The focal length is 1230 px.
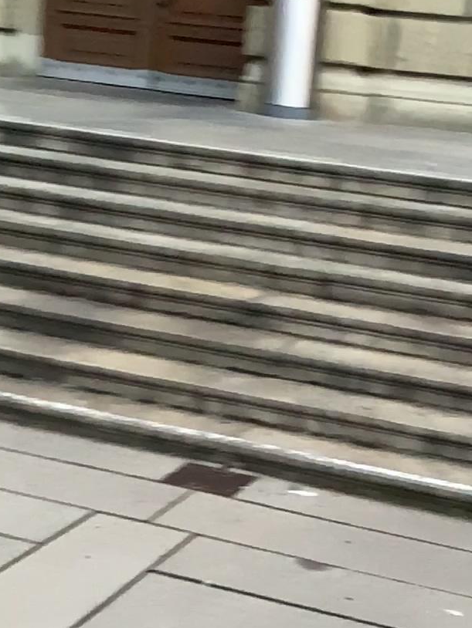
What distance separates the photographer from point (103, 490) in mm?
4655

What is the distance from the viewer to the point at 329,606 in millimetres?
3800

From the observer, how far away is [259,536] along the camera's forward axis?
4.35m

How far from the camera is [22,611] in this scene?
3.55 meters
